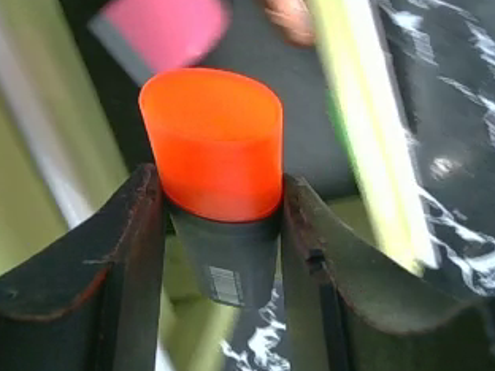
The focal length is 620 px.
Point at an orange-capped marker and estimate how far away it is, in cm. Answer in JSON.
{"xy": [213, 121], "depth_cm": 11.3}
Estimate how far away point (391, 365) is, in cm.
4.6
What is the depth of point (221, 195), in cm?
12.1
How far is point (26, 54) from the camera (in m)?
0.22
